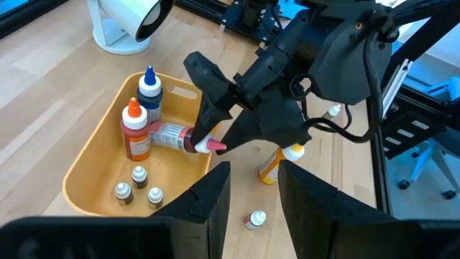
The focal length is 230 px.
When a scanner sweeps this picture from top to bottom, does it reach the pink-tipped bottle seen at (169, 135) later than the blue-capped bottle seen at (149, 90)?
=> yes
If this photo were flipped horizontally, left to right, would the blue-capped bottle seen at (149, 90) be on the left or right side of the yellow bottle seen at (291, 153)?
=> right
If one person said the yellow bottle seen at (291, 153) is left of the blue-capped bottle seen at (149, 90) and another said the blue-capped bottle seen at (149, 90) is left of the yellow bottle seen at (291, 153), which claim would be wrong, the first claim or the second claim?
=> the first claim
